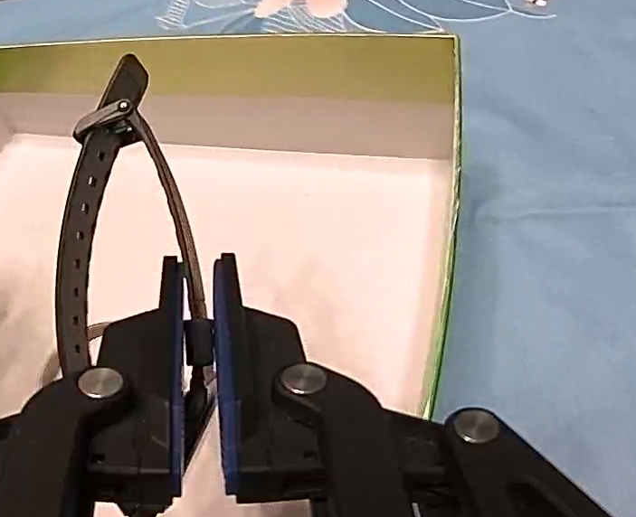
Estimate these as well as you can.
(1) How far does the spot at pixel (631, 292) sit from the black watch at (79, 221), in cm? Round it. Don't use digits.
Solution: Twenty-one centimetres.
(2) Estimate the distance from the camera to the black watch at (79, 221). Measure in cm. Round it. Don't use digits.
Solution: Twelve centimetres.
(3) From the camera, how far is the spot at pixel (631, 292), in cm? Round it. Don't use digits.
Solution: Twenty-one centimetres.
